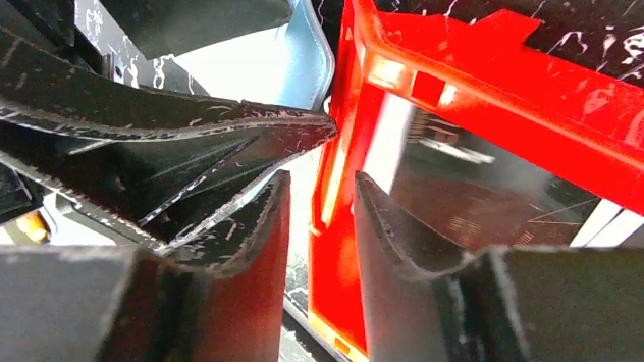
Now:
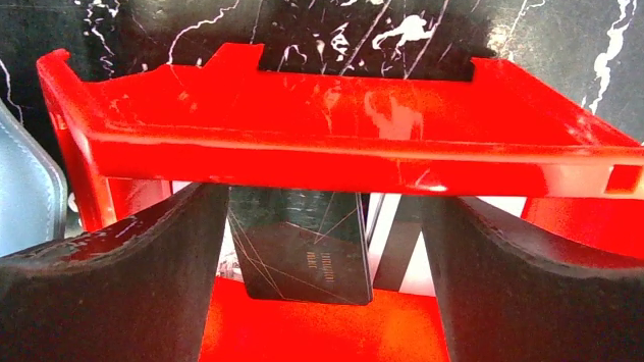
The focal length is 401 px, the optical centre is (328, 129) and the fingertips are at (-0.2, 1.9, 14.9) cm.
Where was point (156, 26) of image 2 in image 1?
out of view
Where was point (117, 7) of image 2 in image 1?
out of view
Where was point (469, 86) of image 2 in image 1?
out of view
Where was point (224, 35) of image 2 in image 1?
[508, 2]
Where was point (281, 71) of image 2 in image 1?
[551, 55]
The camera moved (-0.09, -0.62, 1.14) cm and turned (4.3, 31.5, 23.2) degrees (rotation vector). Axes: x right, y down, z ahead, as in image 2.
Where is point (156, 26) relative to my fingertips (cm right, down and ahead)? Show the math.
Match in image 1: out of view, so can't triangulate
Estimated depth ≈ 14.2 cm
Right of the camera = (x − centre x) × depth / focal length = (156 − 328) × 14.2 / 401 = -6.1 cm
Down from the camera = (y − centre y) × depth / focal length = (26 − 129) × 14.2 / 401 = -3.6 cm
From the fingertips = (right, down, depth) − fingertips = (-6.1, -3.6, 14.2) − (-0.2, 1.9, 14.9) = (-5.9, -5.5, -0.7) cm
Would the fingertips close on that exact spot? no
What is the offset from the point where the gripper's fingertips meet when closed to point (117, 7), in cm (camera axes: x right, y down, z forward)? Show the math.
Match in image 1: out of view, so can't triangulate
Estimated depth ≈ 13.9 cm
Right of the camera = (x − centre x) × depth / focal length = (117 − 328) × 13.9 / 401 = -7.3 cm
Down from the camera = (y − centre y) × depth / focal length = (7 − 129) × 13.9 / 401 = -4.2 cm
From the fingertips = (right, down, depth) − fingertips = (-7.3, -4.2, 13.9) − (-0.2, 1.9, 14.9) = (-7.1, -6.1, -1.0) cm
Would the fingertips close on that exact spot? no
